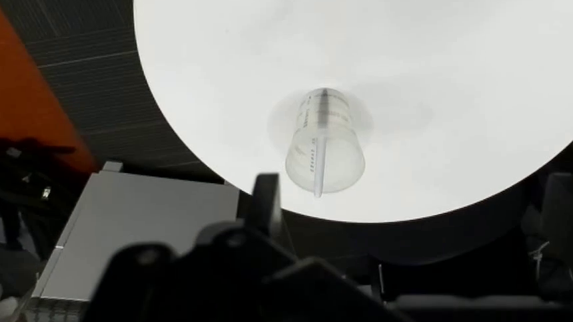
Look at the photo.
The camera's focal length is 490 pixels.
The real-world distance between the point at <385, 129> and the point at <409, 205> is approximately 17.1 cm.
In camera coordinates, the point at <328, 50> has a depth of 59.2 cm.
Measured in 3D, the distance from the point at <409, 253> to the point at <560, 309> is 128.9 cm.
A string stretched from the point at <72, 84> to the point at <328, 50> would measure 116.2 cm.
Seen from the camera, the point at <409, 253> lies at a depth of 133.0 cm.
